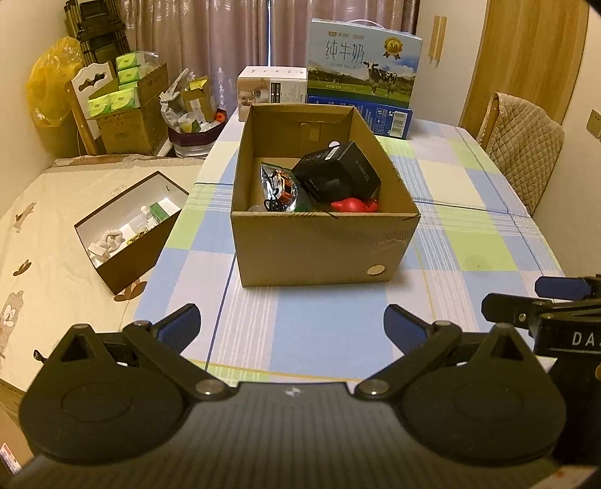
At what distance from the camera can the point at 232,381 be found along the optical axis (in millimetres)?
281

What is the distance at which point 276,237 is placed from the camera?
0.998 ft

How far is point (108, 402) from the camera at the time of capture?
46 mm

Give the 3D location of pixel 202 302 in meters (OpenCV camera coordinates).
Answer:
(-0.120, 0.086, 0.352)

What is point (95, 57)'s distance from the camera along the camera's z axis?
44.11 inches

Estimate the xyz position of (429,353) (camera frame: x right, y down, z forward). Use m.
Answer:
(0.041, 0.035, 0.072)

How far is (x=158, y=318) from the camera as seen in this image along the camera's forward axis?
0.330m

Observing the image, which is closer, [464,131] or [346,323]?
[346,323]

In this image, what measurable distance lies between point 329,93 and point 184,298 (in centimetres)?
58.3

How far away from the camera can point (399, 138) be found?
70.4 cm

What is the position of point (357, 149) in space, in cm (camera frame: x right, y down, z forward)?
(9.1, -12.4, 37.6)

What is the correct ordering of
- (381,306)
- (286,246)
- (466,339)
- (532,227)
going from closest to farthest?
1. (466,339)
2. (286,246)
3. (381,306)
4. (532,227)

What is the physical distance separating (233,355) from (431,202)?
46.9 centimetres

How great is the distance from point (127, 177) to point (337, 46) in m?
0.945

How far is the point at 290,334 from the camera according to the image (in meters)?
0.329

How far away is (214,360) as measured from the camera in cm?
29.7

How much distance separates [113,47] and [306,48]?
1.302 m

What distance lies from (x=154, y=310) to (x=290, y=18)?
165.9 cm

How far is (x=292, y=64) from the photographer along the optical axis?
147.8 cm

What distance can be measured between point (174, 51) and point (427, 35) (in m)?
1.508

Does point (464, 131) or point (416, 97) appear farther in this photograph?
point (416, 97)

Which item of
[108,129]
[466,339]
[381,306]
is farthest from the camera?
[108,129]
